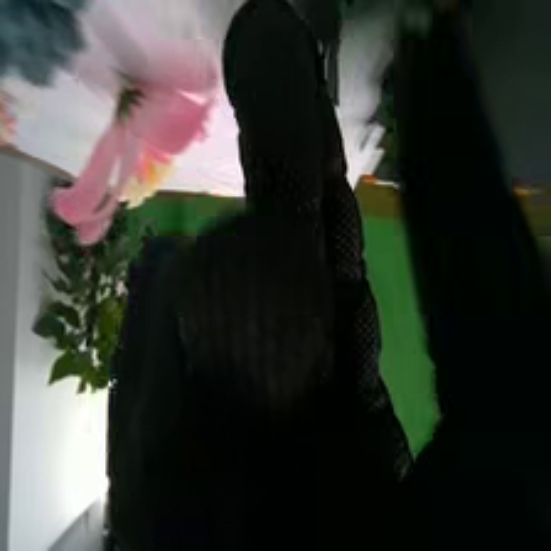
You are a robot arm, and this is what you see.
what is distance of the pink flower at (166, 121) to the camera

Approximately 5.1 in.

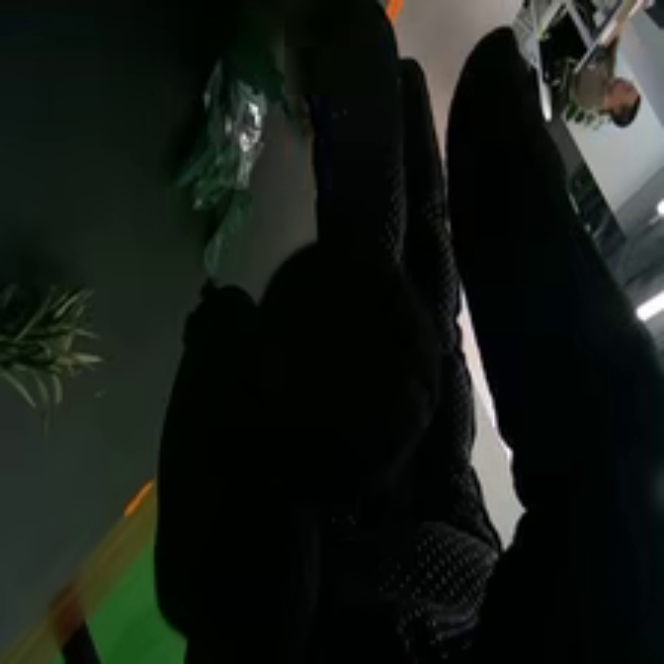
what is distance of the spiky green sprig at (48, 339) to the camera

Approximately 4.1 in.

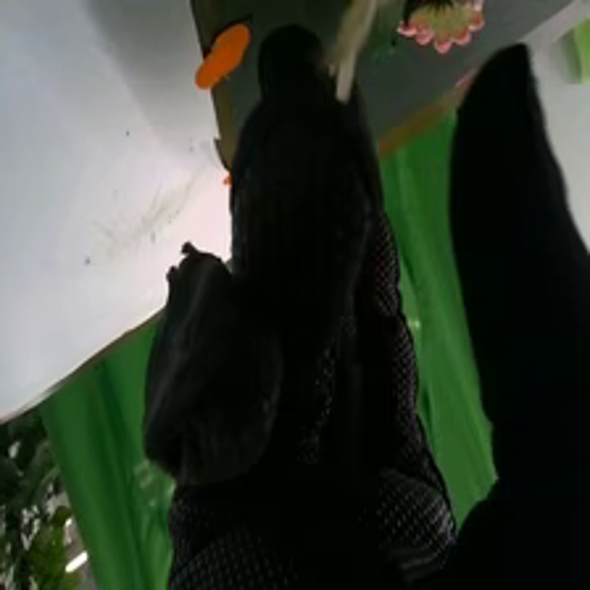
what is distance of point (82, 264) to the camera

Approximately 6.6 in.

